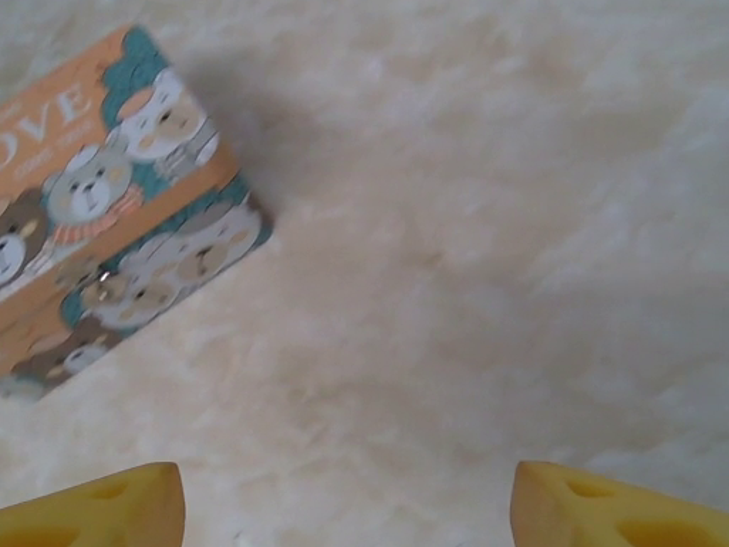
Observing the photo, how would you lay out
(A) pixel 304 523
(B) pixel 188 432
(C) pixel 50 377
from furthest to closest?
(C) pixel 50 377, (B) pixel 188 432, (A) pixel 304 523

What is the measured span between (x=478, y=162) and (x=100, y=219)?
0.610 feet

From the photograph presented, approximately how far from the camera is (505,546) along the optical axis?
0.210 meters

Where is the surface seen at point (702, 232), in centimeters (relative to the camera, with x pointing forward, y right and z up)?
(25.0, 14.9, 1.8)

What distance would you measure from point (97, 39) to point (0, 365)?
0.963 feet

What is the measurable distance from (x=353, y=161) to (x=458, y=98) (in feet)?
0.227

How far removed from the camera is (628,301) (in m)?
0.243

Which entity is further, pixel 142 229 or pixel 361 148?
pixel 361 148

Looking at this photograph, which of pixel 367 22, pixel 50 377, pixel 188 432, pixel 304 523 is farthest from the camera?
pixel 367 22

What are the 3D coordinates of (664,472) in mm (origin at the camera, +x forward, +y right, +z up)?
(210, 112, -74)

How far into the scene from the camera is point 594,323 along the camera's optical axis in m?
0.242

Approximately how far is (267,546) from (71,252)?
149mm

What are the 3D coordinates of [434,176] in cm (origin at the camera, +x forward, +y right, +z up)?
(29.7, 3.7, 5.1)

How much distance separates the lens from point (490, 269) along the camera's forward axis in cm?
26.5

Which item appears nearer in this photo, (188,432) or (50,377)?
(188,432)

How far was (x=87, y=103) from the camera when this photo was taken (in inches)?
10.95

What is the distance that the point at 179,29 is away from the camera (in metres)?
0.414

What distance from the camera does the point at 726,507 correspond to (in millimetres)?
201

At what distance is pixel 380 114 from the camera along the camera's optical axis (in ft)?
1.072

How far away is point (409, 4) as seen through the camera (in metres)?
0.364

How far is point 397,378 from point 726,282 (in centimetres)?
14.4

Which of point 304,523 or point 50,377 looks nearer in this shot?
point 304,523

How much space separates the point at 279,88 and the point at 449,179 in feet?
0.446
